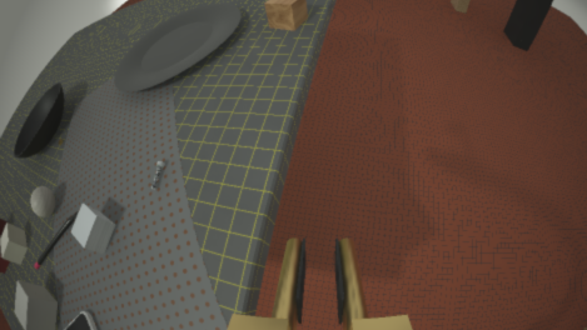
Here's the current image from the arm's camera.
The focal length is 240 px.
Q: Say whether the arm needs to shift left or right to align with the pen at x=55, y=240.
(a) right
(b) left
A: b
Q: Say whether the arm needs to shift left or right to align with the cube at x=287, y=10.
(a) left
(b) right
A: a
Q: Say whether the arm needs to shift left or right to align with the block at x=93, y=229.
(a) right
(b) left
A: b
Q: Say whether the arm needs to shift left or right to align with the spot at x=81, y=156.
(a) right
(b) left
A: b
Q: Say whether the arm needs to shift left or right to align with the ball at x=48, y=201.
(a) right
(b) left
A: b
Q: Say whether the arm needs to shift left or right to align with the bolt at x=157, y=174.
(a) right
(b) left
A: b
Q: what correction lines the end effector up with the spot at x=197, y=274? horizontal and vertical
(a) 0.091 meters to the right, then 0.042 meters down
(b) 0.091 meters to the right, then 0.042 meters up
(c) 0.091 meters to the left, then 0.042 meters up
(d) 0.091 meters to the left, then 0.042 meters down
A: d
